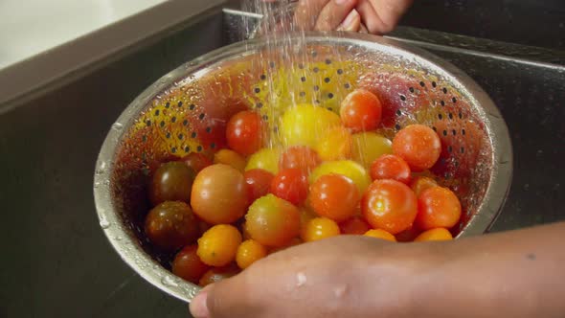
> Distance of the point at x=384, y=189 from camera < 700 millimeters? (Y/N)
Y.
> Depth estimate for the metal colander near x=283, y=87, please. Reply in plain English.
The picture puts the metal colander near x=283, y=87 at a depth of 540 millimeters.
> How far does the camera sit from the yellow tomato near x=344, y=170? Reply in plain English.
The yellow tomato near x=344, y=170 lies at roughly 492 millimeters from the camera.
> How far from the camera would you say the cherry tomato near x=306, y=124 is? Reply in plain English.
Looking through the camera, the cherry tomato near x=306, y=124 is about 518 millimeters away.
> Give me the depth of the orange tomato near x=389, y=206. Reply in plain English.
The distance from the camera to the orange tomato near x=389, y=206 is 455 millimeters.
